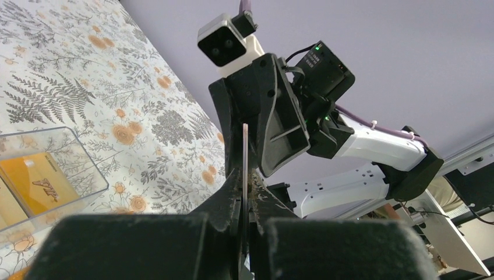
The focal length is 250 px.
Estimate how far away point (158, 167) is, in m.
0.492
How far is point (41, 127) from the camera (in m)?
0.348
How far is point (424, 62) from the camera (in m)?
0.672
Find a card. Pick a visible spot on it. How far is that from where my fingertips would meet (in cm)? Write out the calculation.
Where the fingertips would meet: pixel (244, 174), depth ≈ 14.9 cm
Card: pixel (35, 178), depth ≈ 29.3 cm
Ahead = object depth − fingertip depth = 29.3 − 14.9 = 14.4 cm
Right of the fingertips ≈ -25.0 cm
Down from the fingertips ≈ 2.3 cm
Total distance = √(ahead² + right² + down²) = √(14.4² + (-25.0)² + 2.3²) = 28.9 cm
